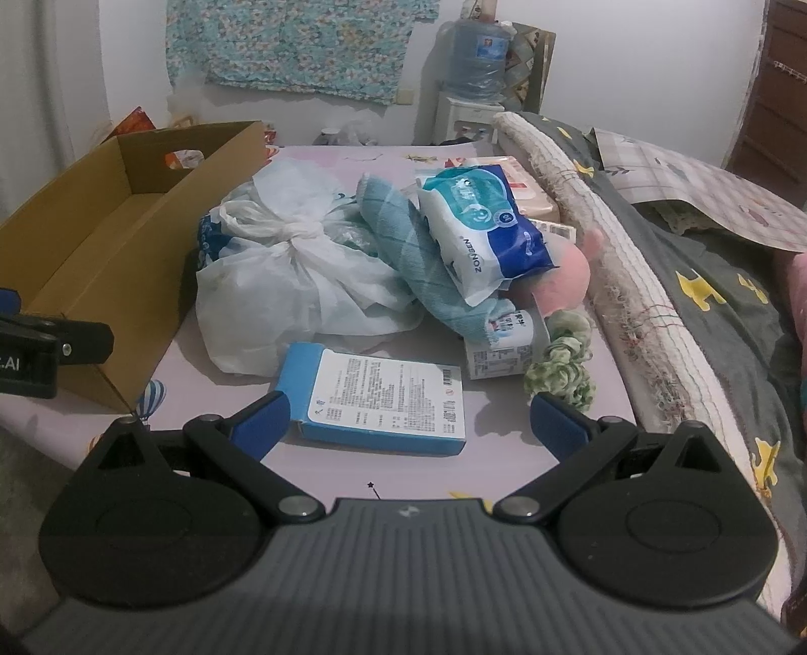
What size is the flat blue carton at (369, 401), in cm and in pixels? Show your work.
Real span ~ 13.3 cm
Edge pixels: (276, 386), (465, 417)
Span in pixels = sqrt((465 - 276)**2 + (417 - 386)**2) = 192 px
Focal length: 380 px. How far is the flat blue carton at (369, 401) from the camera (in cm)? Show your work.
Depth = focal length * real span / span in pixels = 380 * 13.3 / 192 = 26.3 cm
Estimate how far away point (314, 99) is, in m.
1.65
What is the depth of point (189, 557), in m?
0.04
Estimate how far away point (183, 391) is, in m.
0.27
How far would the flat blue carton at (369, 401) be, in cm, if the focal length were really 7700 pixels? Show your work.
Depth = focal length * real span / span in pixels = 7700 * 13.3 / 192 = 533.4 cm
